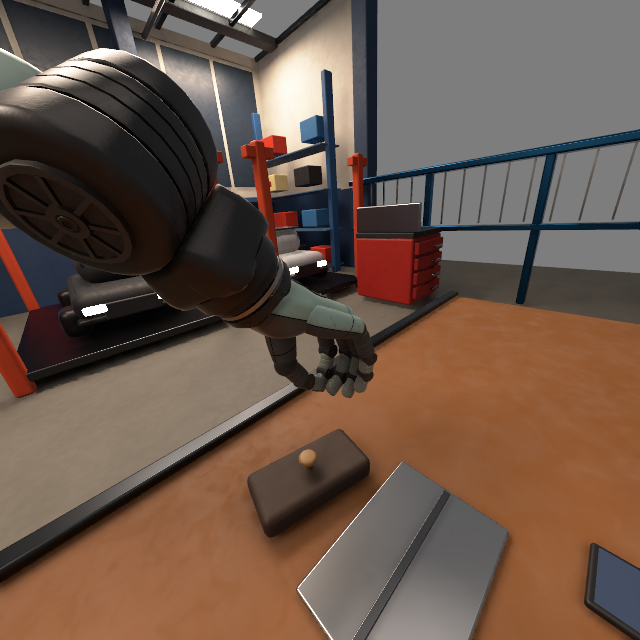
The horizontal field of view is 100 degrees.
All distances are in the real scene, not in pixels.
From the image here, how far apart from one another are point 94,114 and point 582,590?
1.454 feet

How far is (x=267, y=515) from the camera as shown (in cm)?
27.4

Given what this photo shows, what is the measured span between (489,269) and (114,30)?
7.066m

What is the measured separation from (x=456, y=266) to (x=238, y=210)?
571.2cm

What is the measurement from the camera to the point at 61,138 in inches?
3.26

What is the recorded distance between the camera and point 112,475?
53.53 inches

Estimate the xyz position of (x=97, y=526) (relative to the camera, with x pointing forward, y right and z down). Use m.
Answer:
(0.304, -0.254, 0.236)

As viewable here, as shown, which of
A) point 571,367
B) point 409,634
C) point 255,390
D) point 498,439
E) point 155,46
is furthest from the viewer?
point 155,46

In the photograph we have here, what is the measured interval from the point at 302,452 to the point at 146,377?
2390mm

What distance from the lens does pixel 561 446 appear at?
0.354 meters

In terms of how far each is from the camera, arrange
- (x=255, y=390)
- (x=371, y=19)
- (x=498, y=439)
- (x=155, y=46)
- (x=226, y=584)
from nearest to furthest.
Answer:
(x=226, y=584) → (x=498, y=439) → (x=255, y=390) → (x=371, y=19) → (x=155, y=46)

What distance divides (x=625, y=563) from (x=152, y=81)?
477mm

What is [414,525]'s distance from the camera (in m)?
0.275

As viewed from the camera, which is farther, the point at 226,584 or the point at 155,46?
the point at 155,46

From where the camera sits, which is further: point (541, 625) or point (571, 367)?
point (571, 367)

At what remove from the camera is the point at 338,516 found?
29.4 cm

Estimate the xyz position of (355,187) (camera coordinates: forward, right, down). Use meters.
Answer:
(3.671, 0.489, -1.826)

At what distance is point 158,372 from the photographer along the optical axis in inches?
89.62

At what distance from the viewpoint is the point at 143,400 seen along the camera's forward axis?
192.6cm

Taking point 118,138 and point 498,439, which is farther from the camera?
point 498,439

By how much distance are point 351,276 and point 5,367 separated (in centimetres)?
376.3

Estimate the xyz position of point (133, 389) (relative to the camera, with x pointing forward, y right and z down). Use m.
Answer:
(2.066, -1.446, 0.539)

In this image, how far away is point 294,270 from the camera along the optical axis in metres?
3.642
